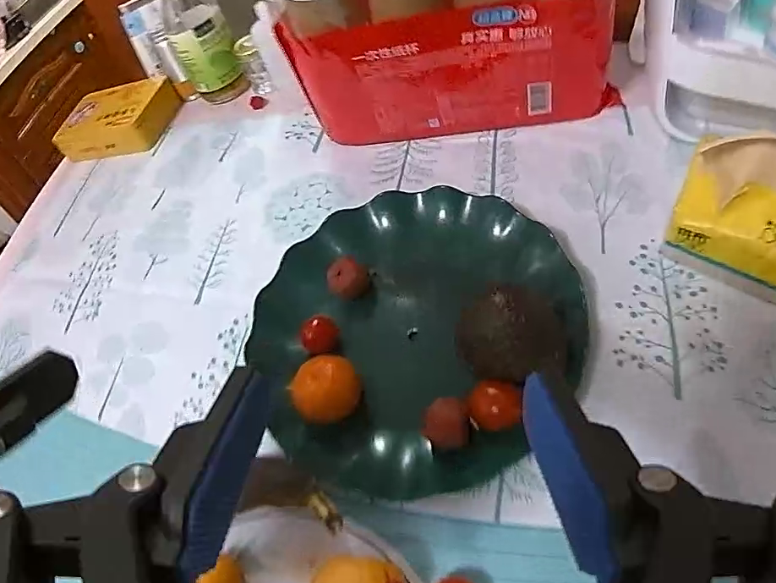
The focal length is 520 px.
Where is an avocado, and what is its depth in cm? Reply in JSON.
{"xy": [511, 336], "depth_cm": 29.5}
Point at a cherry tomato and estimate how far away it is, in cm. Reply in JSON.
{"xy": [319, 336], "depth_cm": 35.8}
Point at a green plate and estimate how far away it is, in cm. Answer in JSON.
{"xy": [432, 248], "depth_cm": 40.2}
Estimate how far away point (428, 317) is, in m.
0.368
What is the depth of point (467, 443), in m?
0.302
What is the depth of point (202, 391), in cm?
37.7
